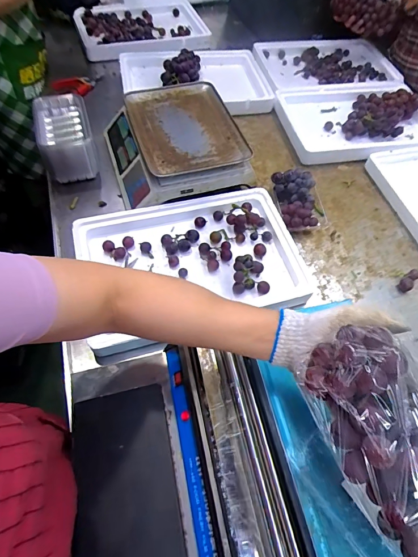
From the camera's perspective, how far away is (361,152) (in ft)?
3.176

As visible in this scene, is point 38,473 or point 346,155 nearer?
point 38,473

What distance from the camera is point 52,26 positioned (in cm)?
134.1

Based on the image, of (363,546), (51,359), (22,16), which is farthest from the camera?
(51,359)

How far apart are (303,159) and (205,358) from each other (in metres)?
0.744

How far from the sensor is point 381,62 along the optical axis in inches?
51.50

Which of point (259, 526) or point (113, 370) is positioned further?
point (113, 370)

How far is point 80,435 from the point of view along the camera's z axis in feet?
1.573

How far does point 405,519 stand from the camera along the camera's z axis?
26.9 cm

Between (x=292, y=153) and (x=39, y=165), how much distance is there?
878mm

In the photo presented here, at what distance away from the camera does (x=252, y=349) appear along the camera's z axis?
1.266 ft

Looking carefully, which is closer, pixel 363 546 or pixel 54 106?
pixel 363 546

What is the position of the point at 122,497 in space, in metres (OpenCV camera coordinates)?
(-0.110, 0.278, 0.448)

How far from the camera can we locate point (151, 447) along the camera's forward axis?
47.6 cm

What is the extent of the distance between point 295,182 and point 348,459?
674mm

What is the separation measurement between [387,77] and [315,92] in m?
0.313

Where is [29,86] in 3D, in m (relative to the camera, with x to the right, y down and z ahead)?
(-0.559, -0.599, 1.097)

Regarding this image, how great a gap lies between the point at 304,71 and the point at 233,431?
1.340 m

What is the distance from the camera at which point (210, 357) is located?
1.576 ft

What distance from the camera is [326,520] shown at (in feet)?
1.263

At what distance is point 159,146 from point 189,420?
63.1 cm

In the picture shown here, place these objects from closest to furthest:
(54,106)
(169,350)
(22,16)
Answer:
(169,350), (54,106), (22,16)

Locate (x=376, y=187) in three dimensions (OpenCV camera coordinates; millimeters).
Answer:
(452, -245, 937)
